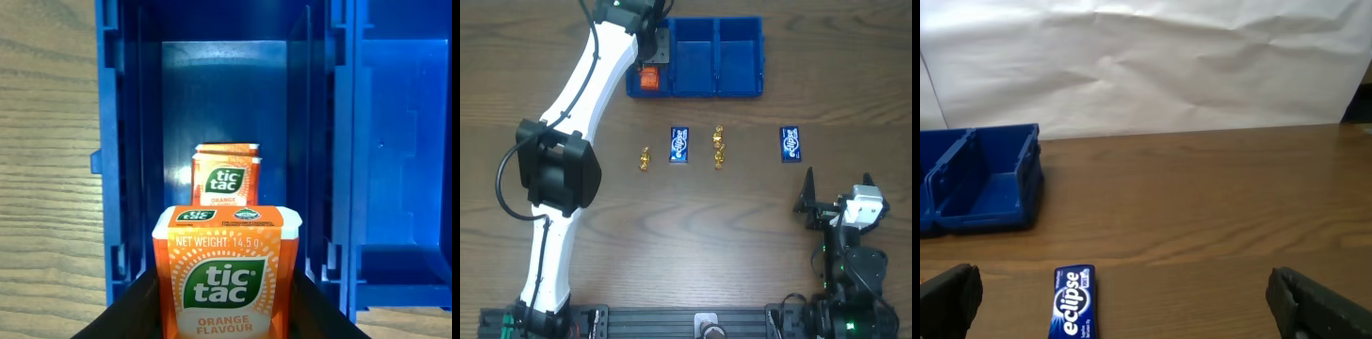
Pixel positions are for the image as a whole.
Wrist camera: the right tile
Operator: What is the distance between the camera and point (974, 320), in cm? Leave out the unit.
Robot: 26.2
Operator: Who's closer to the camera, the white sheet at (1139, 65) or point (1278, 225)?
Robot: point (1278, 225)
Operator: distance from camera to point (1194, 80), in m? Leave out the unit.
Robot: 0.586
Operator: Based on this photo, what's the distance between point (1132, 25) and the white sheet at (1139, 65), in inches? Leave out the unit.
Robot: 2.6
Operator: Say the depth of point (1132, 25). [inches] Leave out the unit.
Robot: 20.5
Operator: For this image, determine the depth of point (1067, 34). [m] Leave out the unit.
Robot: 0.511
